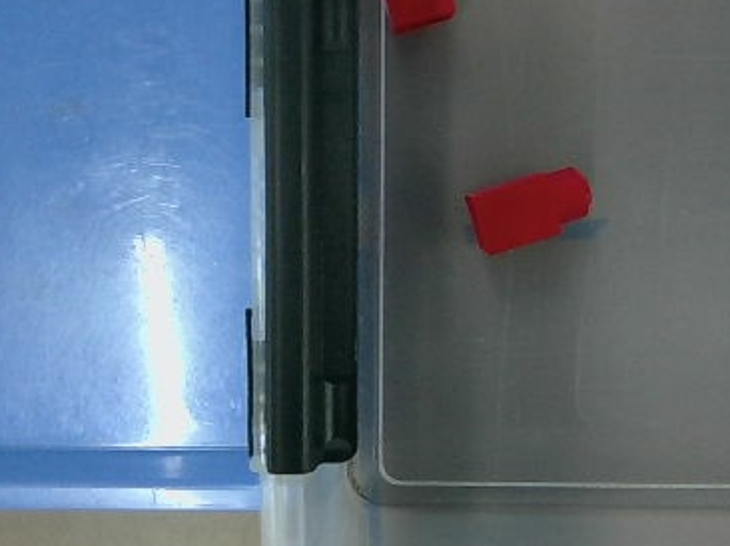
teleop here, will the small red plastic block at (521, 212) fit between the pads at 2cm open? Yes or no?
no
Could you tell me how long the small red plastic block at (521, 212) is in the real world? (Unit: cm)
about 6.1cm
